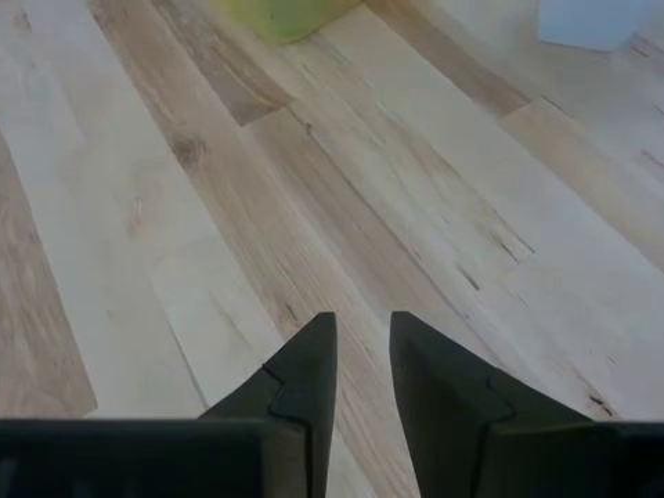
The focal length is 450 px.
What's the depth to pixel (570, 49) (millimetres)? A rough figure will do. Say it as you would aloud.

three hundred two millimetres

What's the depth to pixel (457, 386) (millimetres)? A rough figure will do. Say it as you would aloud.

sixty-nine millimetres

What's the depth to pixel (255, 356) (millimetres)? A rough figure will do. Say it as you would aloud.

two hundred ten millimetres

